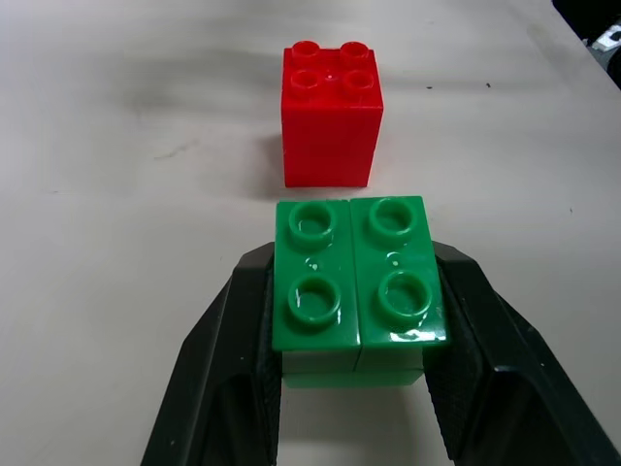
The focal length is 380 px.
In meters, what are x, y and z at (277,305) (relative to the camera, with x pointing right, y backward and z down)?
(-0.006, -0.070, 0.013)

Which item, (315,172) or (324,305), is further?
(315,172)

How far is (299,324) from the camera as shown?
0.07 m

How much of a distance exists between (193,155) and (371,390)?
0.10 m

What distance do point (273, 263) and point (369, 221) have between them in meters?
0.02

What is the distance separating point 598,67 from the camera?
19.0 cm

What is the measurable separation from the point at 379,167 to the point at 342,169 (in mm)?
20

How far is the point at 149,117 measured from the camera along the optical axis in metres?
0.15

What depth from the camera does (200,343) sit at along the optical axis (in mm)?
63

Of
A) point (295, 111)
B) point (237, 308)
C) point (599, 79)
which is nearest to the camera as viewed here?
point (237, 308)

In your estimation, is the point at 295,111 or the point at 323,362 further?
the point at 295,111

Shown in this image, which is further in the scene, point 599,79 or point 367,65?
point 599,79

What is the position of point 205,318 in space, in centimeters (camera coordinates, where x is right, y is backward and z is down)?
(-1.9, -6.8, 1.5)

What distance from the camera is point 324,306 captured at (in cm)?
7.0

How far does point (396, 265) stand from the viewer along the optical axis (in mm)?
74

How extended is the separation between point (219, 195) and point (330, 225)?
2.77 inches

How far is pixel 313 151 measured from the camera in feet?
0.41

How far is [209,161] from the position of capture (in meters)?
0.14

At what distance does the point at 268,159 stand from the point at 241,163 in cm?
1.0

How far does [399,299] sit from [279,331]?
2.3 cm

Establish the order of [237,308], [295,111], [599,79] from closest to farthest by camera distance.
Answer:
[237,308] < [295,111] < [599,79]

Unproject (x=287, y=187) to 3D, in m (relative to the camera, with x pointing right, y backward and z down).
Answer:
(-0.008, -0.140, -0.017)

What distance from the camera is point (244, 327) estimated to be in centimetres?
6.2
